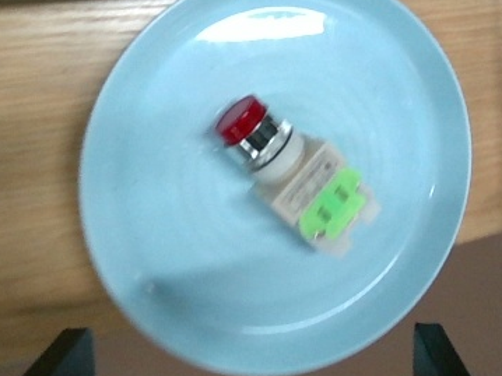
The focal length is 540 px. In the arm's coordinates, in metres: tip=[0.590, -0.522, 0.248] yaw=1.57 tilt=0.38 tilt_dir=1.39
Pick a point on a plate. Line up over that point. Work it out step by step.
Plate: pixel (162, 252)
Spot straight below the gripper: (197, 244)
Offset right in the picture ≈ -0.016 m
Offset up in the picture ≈ -0.002 m
Picture right, in the arm's axes = (cos(yaw), sin(yaw)) = (cos(1.57), sin(1.57)) = (0.001, 1.000)
Picture up, in the arm's axes = (-sin(yaw), cos(yaw)) = (-1.000, 0.001)
Move = offset right × picture right + offset up × picture up = -0.016 × (0.001, 1.000) + (-0.002) × (-1.000, 0.001) = (0.002, -0.016) m
Goal = tip + move = (0.590, -0.522) + (0.002, -0.016) = (0.592, -0.538) m
Length of the move = √(0.002² + (-0.016)²) = 0.016 m
Lined up to begin with (within 0.02 m)? 0.016 < 0.02, so yes
